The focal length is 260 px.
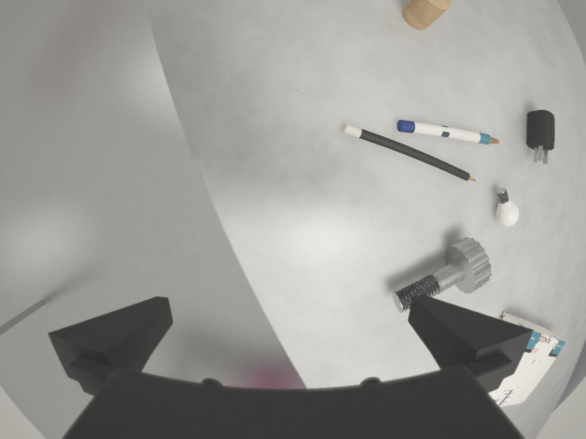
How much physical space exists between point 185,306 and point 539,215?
1.084 meters

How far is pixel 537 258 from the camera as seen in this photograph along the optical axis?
22.3 centimetres

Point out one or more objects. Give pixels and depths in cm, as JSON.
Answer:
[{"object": "cylinder", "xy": [424, 12], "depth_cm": 14.4}, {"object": "bulb", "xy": [505, 208], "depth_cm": 18.7}, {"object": "plug", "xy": [540, 133], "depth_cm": 16.6}, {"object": "pen", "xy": [406, 151], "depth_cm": 18.6}, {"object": "bolt", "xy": [461, 269], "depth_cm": 18.1}]

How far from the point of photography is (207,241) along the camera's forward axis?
34.50 inches

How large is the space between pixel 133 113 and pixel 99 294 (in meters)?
0.810

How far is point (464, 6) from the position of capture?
0.165 metres

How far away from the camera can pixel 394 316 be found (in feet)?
0.726

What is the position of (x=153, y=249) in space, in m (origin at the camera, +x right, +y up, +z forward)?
(-0.535, -0.114, 0.873)

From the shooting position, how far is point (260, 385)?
39.77 inches

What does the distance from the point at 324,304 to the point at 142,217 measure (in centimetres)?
87.5

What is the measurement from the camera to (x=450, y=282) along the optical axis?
0.593 feet

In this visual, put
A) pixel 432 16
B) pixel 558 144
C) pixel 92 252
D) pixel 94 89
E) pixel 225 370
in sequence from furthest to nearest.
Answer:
1. pixel 225 370
2. pixel 92 252
3. pixel 94 89
4. pixel 558 144
5. pixel 432 16

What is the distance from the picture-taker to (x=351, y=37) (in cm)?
17.4

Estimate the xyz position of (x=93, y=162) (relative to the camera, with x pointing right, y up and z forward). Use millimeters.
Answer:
(-809, 233, 798)

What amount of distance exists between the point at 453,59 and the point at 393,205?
0.529 feet

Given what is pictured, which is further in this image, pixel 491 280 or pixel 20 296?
pixel 20 296

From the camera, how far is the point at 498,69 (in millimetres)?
179

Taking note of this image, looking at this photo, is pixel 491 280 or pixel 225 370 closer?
pixel 491 280
